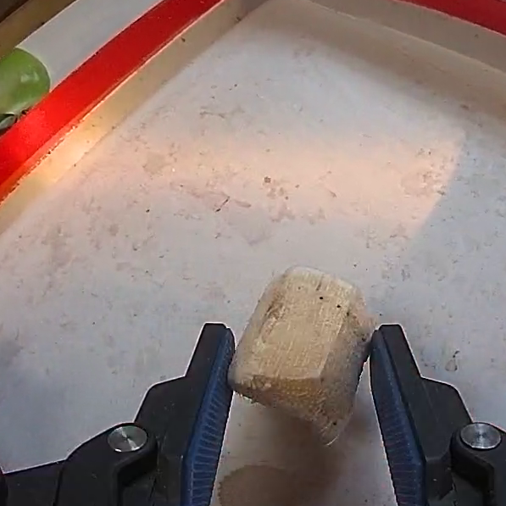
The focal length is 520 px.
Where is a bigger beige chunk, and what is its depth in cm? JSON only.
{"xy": [301, 353], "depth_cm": 10.7}
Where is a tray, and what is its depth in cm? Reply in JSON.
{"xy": [423, 139], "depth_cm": 17.4}
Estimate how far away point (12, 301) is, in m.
0.177
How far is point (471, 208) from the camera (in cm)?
15.5
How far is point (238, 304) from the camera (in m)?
0.156
